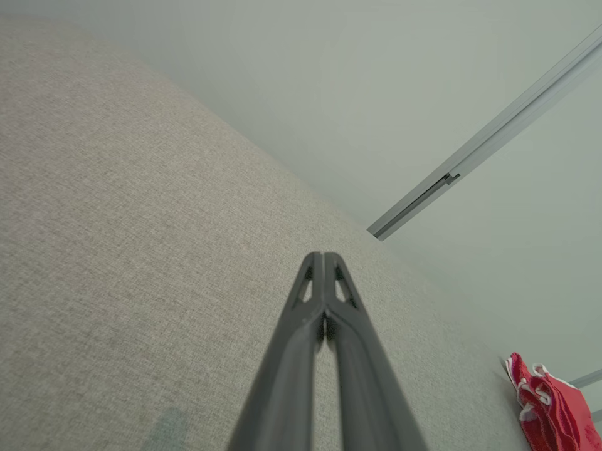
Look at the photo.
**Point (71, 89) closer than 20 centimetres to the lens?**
No

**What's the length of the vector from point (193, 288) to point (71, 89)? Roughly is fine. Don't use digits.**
Twenty-two centimetres

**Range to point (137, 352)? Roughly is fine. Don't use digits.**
Seventeen centimetres

